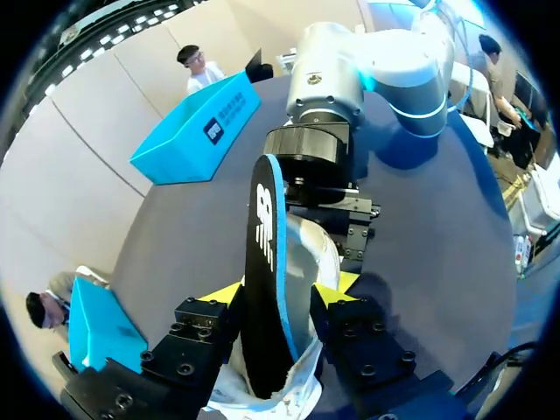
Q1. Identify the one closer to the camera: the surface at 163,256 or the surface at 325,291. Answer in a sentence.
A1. Looking at the surface at 163,256 and the surface at 325,291, the camera sits closer to the surface at 325,291.

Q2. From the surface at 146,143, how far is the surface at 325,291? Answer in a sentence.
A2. A string stretched from the surface at 146,143 to the surface at 325,291 would measure 665 mm.

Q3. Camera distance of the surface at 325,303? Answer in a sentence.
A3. The surface at 325,303 has a depth from the camera of 86 mm.

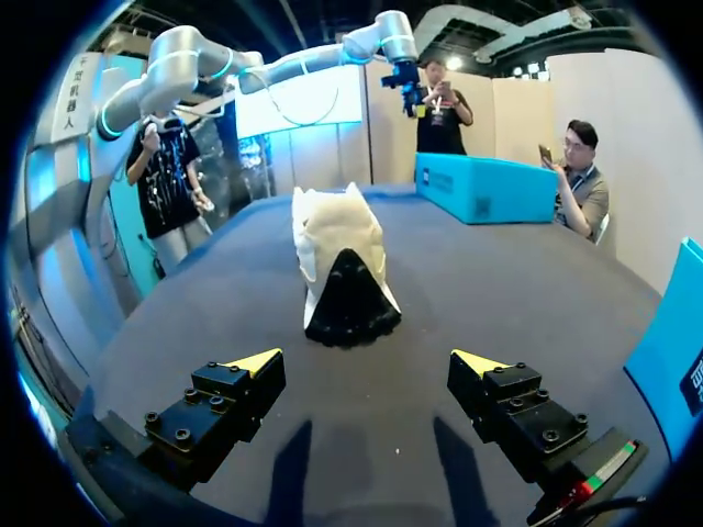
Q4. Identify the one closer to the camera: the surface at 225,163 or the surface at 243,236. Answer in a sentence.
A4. Looking at the surface at 225,163 and the surface at 243,236, the camera sits closer to the surface at 243,236.

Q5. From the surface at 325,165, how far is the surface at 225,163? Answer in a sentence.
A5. A string stretched from the surface at 325,165 to the surface at 225,163 would measure 1117 mm.

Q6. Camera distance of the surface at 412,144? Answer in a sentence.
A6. The surface at 412,144 has a depth from the camera of 1858 mm.

